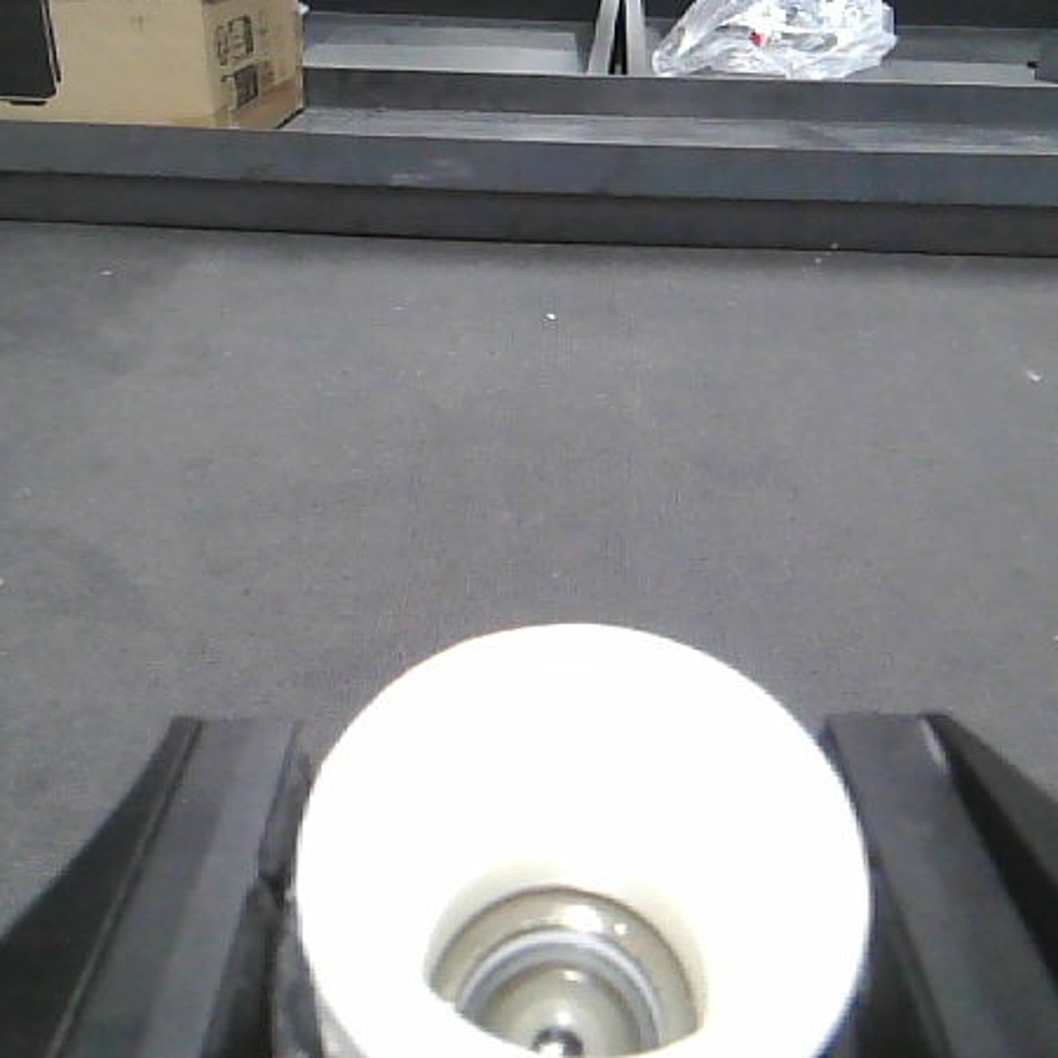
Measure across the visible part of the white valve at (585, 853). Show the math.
Real size ≈ 4.5 cm
Endpoints: (296, 853), (864, 853)
Size in the image = 864 - 296 = 568 px
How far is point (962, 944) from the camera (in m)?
0.082
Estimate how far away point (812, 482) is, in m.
0.631
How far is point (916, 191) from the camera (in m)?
0.846
